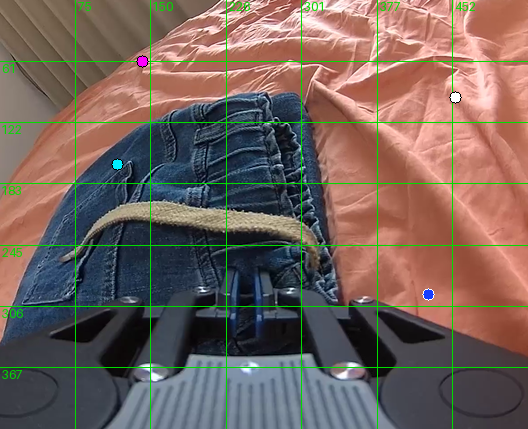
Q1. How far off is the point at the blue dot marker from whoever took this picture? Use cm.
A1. 12.7 centimetres.

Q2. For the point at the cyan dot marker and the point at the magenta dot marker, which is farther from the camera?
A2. The point at the magenta dot marker.

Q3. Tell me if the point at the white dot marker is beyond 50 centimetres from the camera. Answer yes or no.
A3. No.

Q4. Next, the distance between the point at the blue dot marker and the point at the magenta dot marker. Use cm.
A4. 81.3 centimetres.

